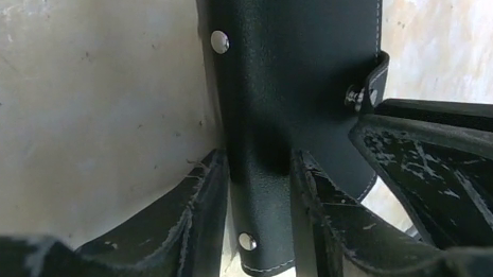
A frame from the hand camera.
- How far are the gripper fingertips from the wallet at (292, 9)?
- Distance from the claw tips to the wallet at (292, 9) is estimated at 4.9 centimeters.
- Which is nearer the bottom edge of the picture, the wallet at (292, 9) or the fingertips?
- The fingertips are closer to the bottom edge than the wallet at (292, 9).
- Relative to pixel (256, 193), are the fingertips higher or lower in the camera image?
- In the camera image, the fingertips appear higher than pixel (256, 193).
